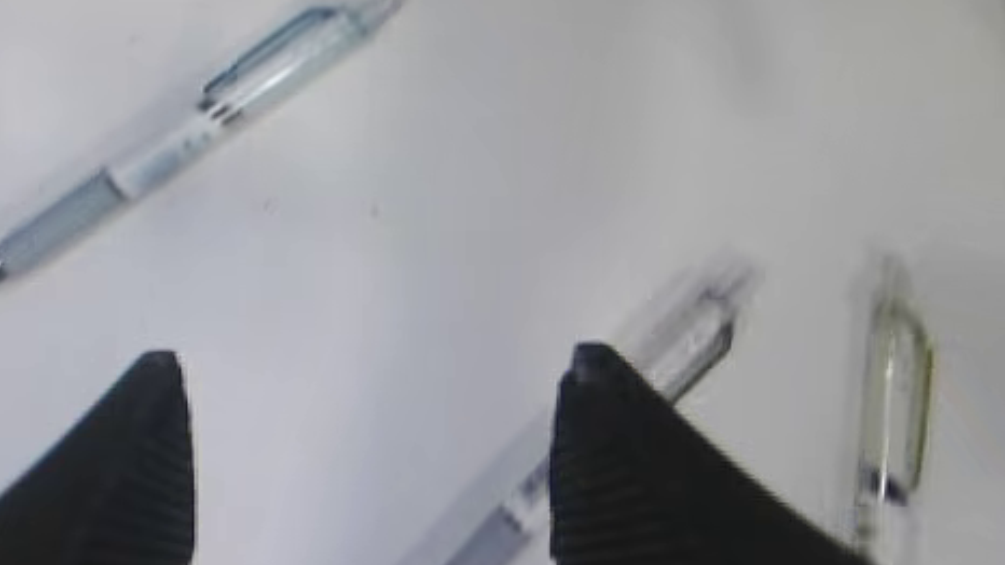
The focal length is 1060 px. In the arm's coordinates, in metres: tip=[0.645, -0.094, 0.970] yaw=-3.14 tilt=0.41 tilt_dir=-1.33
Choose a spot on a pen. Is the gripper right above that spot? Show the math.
Pen: pixel (320, 35)
Where the gripper would land: (420, 223)
Offset right in the picture ≈ -0.028 m
Offset up in the picture ≈ 0.054 m
Picture right, in the arm's axes = (cos(yaw), sin(yaw)) = (cos(-3.14), sin(-3.14)) = (-1.000, -0.002)
Picture up, in the arm's axes = (-sin(yaw), cos(yaw)) = (0.002, -1.000)
Move = offset right * picture right + offset up * picture up = -0.028 * (-1.000, -0.002) + 0.054 * (0.002, -1.000) = (0.028, -0.054) m
New position = tip + move = (0.645, -0.094) + (0.028, -0.054) = (0.673, -0.148) m
Distance to move = sqrt(0.028^2 + (-0.054)^2) = 0.061 m
Lined up (within 0.02 m)? 0.061 >= 0.02, so no
